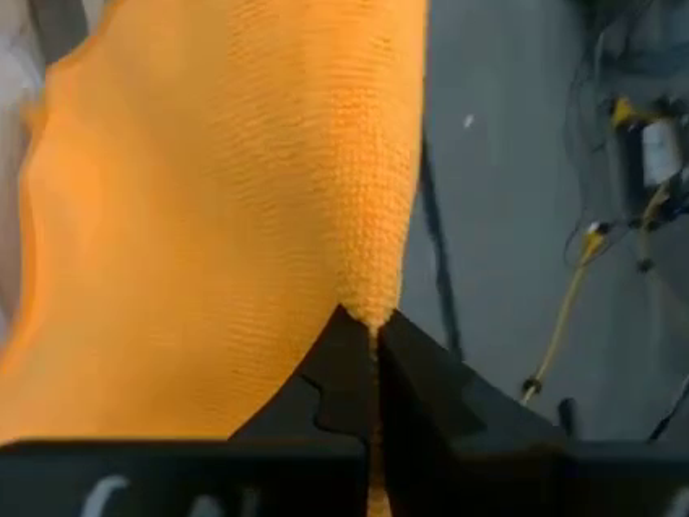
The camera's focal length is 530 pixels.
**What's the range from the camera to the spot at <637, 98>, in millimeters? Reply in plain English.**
The spot at <637, 98> sits 2596 mm from the camera.

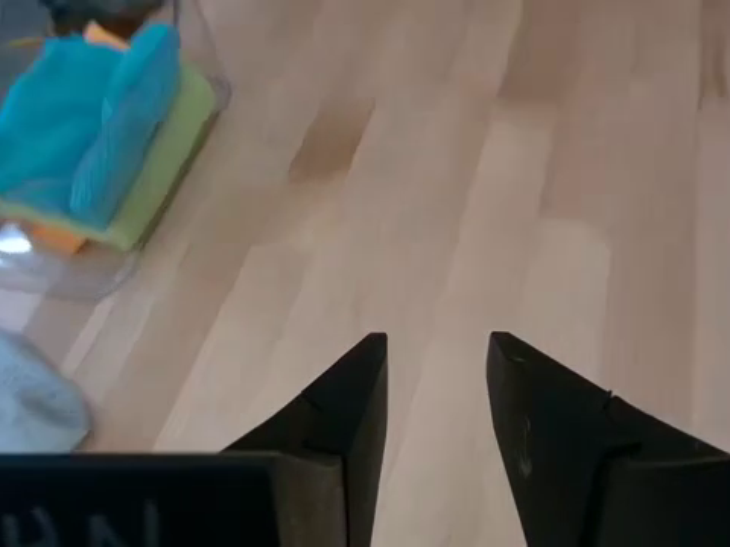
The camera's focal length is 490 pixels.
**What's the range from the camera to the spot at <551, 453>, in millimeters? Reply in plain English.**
The spot at <551, 453> sits 71 mm from the camera.

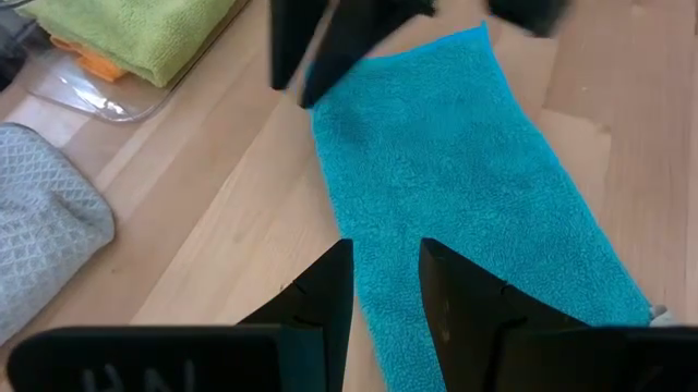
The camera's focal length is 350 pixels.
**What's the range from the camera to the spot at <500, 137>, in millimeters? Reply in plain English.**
The spot at <500, 137> sits 238 mm from the camera.

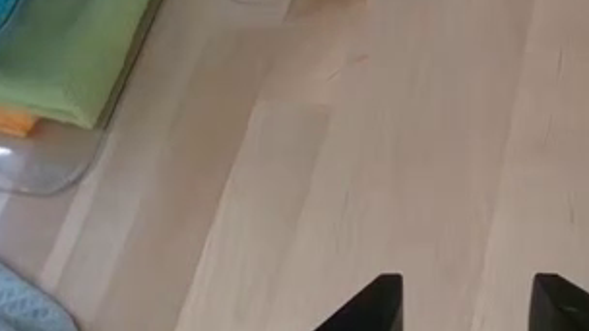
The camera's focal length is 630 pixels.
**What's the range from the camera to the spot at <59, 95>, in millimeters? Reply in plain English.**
The spot at <59, 95> sits 373 mm from the camera.

